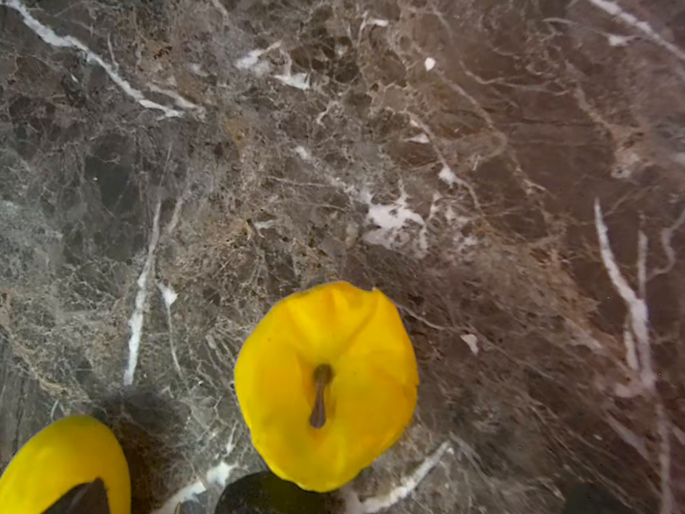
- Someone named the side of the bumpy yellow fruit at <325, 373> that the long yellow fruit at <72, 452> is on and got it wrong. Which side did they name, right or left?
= right
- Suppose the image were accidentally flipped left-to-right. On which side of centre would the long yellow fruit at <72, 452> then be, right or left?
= right
